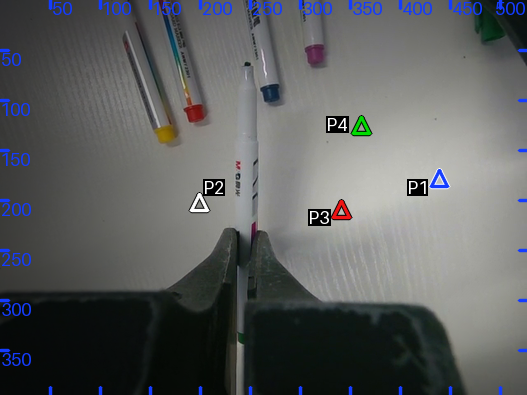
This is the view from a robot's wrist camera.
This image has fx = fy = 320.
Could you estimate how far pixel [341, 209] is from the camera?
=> Roughly 188 millimeters.
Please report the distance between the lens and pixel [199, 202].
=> Roughly 186 millimeters.
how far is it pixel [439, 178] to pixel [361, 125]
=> Roughly 56 millimeters.
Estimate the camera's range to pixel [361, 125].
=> Roughly 182 millimeters.
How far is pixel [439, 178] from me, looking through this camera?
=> Roughly 187 millimeters.
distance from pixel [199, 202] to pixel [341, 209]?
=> Roughly 83 millimeters.
